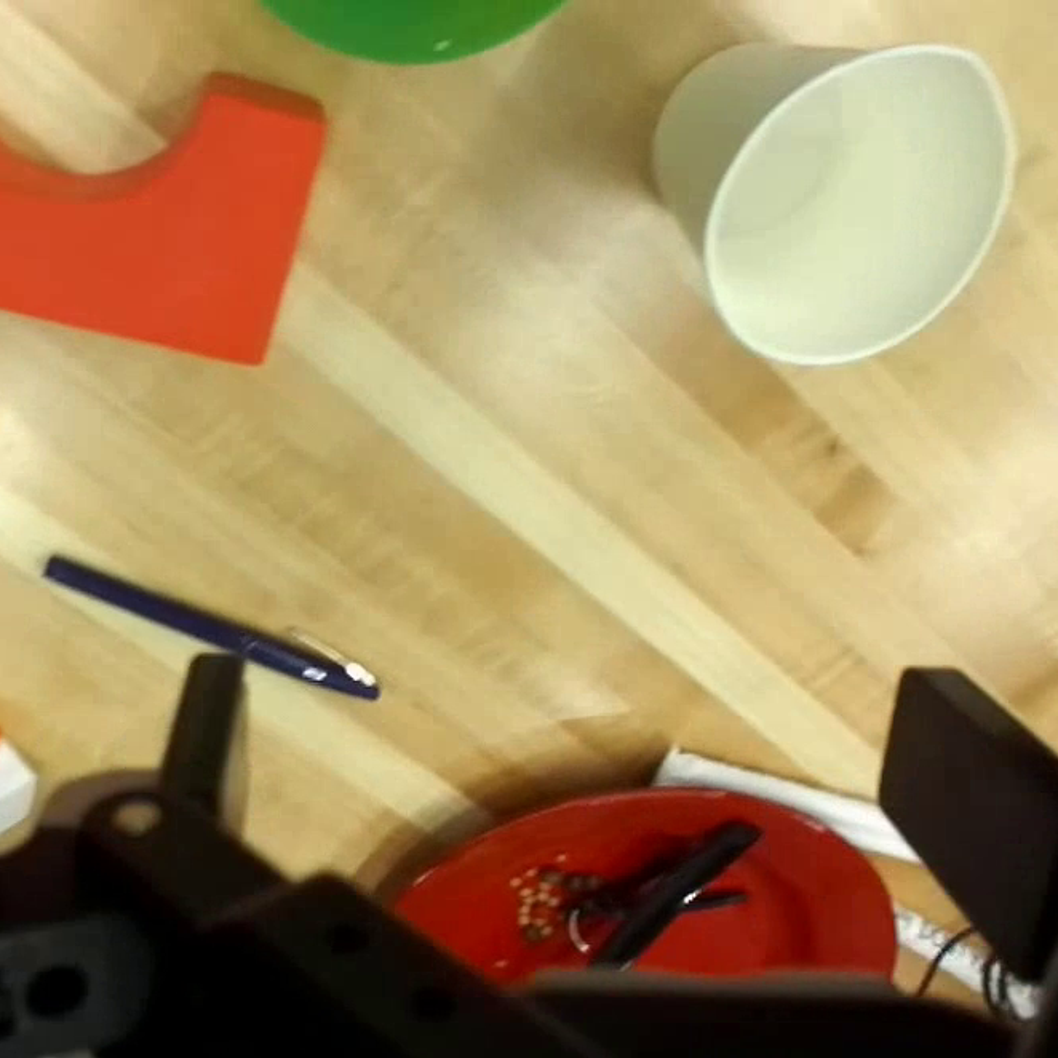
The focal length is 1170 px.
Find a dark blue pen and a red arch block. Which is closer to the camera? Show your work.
Dark blue pen: at (211, 628), depth ~ 45.6 cm
Red arch block: at (21, 242), depth ~ 34.6 cm
Comparison: 34.6 < 45.6
Answer: red arch block
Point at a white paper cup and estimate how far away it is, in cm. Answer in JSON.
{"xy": [851, 210], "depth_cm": 34.5}
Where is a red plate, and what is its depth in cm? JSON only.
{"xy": [828, 871], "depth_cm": 53.6}
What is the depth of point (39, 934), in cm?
10.8
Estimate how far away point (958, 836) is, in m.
0.143
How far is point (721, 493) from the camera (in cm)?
44.7
